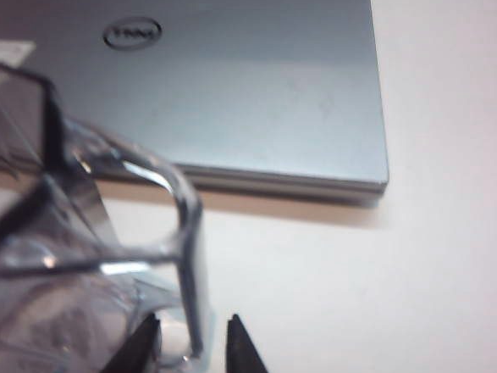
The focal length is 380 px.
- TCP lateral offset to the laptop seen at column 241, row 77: Right 12 millimeters.
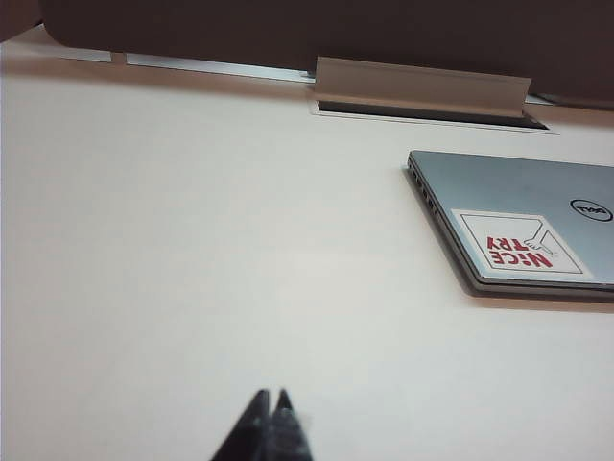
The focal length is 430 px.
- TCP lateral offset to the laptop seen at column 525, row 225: Right 197 millimeters.
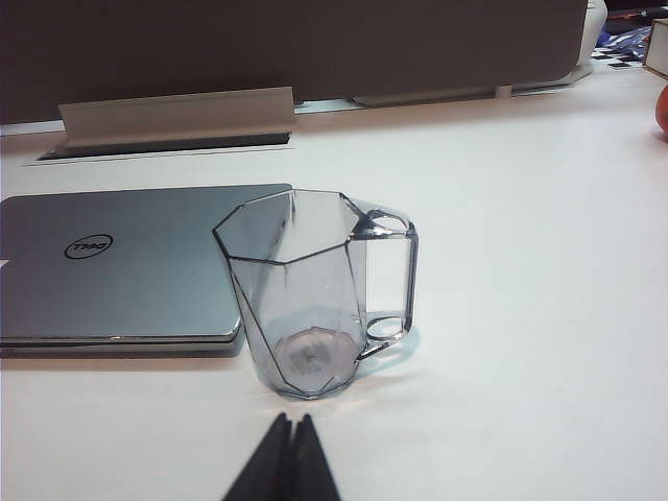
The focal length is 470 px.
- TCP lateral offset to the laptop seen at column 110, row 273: Left 178 millimeters.
